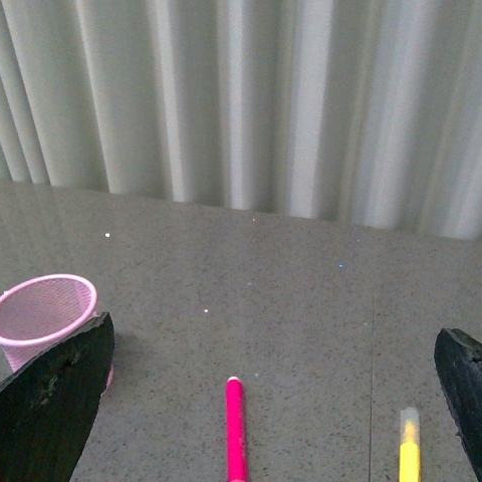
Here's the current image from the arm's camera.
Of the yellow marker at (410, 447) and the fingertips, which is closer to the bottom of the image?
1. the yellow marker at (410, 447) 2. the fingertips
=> 1
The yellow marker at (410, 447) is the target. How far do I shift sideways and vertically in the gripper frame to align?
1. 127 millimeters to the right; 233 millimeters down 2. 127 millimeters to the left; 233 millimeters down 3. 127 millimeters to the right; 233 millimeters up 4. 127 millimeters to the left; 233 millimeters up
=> 1
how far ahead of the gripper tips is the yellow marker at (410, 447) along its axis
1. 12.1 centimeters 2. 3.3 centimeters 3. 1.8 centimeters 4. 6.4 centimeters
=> 1
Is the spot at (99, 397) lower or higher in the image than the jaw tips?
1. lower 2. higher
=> 1
